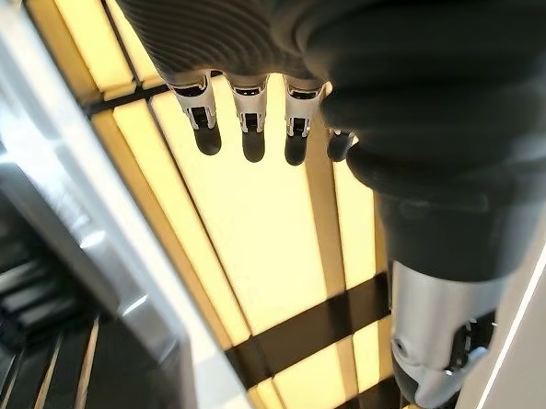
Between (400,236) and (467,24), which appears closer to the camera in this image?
(467,24)

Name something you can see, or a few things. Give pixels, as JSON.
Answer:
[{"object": "yellow tiled wall", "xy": [246, 256]}]

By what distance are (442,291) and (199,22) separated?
91mm

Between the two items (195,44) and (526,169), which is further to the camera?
(195,44)

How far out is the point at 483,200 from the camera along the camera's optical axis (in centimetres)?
5.8

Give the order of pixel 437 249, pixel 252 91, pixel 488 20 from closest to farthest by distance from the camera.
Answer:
pixel 488 20, pixel 437 249, pixel 252 91

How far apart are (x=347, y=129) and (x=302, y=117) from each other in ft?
0.321

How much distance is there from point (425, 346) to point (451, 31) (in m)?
0.078

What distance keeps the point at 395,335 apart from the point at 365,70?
0.077m

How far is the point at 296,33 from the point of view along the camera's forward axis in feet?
0.210

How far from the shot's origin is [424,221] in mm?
65

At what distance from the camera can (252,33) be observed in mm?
77

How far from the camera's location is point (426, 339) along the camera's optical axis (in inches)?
3.15

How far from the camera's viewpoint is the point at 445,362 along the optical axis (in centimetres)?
8.1

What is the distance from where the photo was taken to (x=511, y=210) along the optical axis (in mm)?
58

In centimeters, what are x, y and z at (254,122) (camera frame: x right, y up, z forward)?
(-1.1, 4.8, 17.1)

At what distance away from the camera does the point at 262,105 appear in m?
0.158

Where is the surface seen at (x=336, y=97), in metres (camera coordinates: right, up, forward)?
(0.014, 0.024, 0.066)
